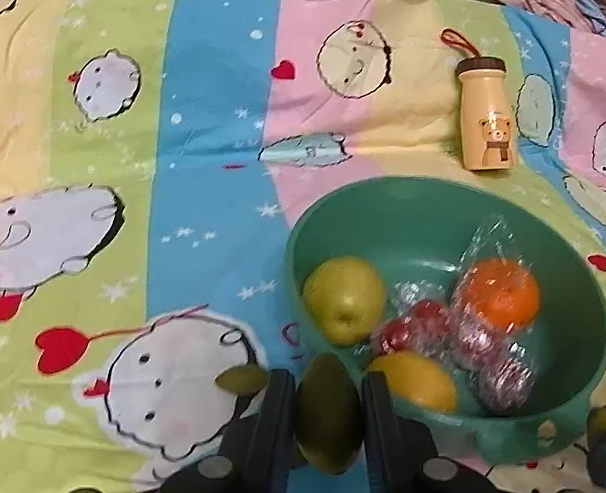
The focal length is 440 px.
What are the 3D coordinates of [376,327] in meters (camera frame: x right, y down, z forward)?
(0.045, 0.050, 0.267)

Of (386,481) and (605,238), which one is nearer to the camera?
(386,481)

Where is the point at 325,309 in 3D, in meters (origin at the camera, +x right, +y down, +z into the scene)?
(0.014, 0.038, 0.263)

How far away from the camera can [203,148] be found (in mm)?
479

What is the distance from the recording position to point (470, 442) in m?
0.17

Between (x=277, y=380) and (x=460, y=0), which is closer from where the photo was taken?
(x=277, y=380)

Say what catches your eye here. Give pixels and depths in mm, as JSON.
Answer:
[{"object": "dark green fruit", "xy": [329, 422], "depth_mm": 106}, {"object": "cream bear bottle", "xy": [486, 117], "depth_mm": 467}, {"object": "green pear", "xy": [343, 298], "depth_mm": 261}, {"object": "green bowl", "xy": [583, 379], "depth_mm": 197}, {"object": "leaf", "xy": [243, 379], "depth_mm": 250}, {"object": "yellow fruit", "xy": [415, 383], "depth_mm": 217}]

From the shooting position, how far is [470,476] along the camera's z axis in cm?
7.0

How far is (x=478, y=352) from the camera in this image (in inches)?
10.07

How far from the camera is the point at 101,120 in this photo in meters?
0.43

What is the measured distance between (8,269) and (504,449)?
373 mm

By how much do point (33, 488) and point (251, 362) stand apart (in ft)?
0.52

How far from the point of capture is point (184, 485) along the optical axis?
7.1 centimetres

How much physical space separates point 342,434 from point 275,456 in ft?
0.09

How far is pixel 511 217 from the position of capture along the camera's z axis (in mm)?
306

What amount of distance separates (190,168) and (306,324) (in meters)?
0.30

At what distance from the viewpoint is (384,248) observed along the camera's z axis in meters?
0.33

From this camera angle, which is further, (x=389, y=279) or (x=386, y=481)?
(x=389, y=279)
